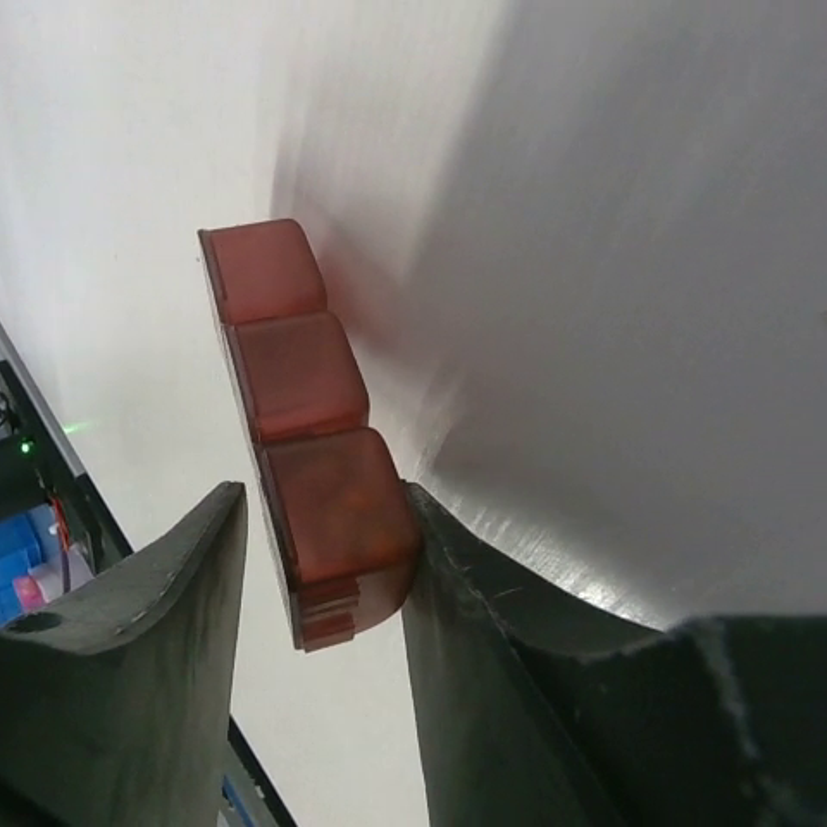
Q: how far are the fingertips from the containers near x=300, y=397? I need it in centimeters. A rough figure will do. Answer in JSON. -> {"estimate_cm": 3}
